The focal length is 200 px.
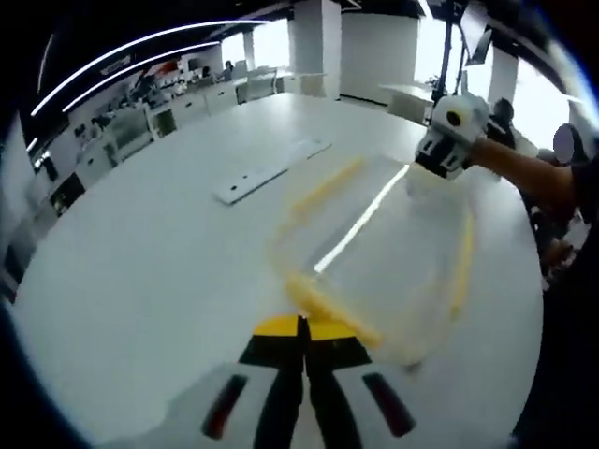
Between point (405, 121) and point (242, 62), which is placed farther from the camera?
point (242, 62)

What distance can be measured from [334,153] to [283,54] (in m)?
5.427

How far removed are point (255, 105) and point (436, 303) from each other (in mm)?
912

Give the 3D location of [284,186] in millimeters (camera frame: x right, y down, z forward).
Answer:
(-30, -58, 307)

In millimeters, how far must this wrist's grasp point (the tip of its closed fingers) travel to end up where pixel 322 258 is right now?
95

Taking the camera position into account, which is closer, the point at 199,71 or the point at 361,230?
the point at 361,230

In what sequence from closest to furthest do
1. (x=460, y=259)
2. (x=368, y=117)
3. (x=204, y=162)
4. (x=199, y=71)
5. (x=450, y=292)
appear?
(x=450, y=292) < (x=460, y=259) < (x=204, y=162) < (x=368, y=117) < (x=199, y=71)

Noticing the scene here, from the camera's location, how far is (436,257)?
210 millimetres

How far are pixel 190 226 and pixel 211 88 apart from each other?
2747 mm

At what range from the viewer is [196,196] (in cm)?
29.5

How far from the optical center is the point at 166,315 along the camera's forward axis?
158 mm

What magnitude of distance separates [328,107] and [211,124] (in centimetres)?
44.9

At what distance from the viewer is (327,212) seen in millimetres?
265

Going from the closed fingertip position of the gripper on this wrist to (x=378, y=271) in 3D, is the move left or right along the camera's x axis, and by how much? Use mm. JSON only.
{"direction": "right", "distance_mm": 86}

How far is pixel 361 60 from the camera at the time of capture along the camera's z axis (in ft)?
11.200

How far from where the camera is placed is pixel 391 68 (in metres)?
3.167

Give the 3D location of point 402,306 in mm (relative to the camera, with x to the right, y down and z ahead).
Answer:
(103, 85, 171)

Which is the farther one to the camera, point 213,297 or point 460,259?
point 460,259

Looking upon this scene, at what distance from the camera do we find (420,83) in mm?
3004

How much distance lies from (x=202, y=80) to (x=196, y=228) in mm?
4073

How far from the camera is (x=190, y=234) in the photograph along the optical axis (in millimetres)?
239

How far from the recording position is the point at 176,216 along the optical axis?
0.263 meters

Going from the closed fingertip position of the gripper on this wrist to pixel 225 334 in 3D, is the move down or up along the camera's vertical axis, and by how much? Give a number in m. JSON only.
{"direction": "down", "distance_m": 0.054}

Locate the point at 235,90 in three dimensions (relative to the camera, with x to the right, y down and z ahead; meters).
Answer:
(-0.814, -1.607, 1.879)

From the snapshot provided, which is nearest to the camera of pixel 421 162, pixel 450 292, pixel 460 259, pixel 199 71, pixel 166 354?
pixel 166 354

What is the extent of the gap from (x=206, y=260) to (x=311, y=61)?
4.618 meters

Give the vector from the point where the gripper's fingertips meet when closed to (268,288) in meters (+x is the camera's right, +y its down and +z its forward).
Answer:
(-0.033, 0.016, 0.066)
